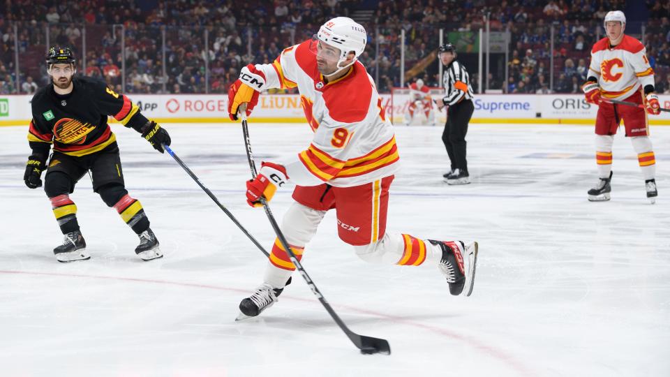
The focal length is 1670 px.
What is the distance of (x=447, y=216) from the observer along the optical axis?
10.8m

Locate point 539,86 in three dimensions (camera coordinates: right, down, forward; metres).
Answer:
(3.92, -1.96, 32.03)

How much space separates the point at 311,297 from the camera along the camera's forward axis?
21.5 ft

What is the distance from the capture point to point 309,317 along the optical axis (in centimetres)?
596

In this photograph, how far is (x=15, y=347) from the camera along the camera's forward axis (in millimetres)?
5176

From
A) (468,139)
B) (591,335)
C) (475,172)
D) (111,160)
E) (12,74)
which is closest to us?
(591,335)

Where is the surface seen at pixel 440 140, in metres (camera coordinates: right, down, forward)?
(1.52, -0.69, 24.01)

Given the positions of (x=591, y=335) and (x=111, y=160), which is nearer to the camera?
(x=591, y=335)

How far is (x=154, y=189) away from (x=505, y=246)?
5225 mm

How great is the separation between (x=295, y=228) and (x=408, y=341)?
2.18 feet

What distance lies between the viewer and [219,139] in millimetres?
24294

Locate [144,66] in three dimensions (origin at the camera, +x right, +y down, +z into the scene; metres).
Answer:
(-3.63, -2.32, 31.75)

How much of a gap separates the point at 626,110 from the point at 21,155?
920 centimetres

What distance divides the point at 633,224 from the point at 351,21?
5093mm

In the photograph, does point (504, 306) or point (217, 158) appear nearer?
point (504, 306)

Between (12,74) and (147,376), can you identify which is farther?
(12,74)

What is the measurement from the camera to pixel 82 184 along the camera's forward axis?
14050 millimetres

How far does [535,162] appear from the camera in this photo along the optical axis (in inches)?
702

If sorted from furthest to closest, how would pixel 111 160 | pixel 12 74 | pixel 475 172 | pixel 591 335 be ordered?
pixel 12 74
pixel 475 172
pixel 111 160
pixel 591 335

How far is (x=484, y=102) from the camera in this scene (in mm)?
32061

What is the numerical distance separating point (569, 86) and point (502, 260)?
24217 millimetres

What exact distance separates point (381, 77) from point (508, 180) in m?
18.7

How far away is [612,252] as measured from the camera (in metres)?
8.38
